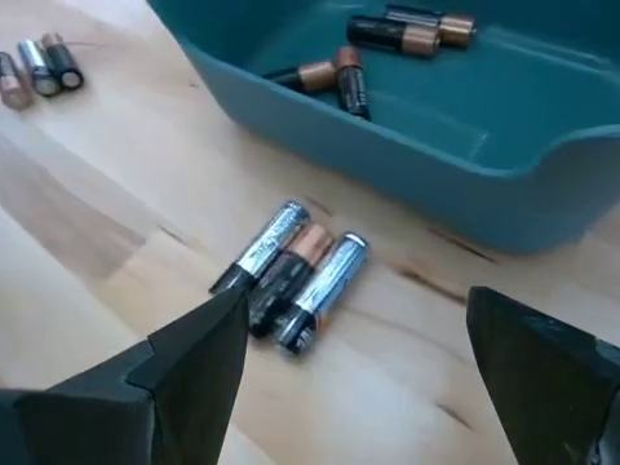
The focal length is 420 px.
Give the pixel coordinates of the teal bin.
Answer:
(518, 168)

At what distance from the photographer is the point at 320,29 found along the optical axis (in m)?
0.243

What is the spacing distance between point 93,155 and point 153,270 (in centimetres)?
8.7

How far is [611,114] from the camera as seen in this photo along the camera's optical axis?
0.177 m

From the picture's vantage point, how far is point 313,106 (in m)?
0.140

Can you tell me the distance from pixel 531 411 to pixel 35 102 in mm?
296

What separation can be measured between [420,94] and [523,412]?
0.164m

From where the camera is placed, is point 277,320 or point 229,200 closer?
point 277,320

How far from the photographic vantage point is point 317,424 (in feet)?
0.443

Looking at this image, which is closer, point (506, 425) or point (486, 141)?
point (506, 425)

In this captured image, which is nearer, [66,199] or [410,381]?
[410,381]

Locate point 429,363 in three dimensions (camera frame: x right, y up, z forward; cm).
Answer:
(4.0, -4.4, 14.0)

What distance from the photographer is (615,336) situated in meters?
0.135

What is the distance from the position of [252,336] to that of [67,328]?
0.077 meters

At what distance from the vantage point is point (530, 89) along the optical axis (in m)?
0.195

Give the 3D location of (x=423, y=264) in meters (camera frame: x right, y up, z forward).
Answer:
(0.043, -0.012, 0.160)

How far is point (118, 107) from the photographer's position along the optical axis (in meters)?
0.240

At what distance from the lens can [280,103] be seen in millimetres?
155
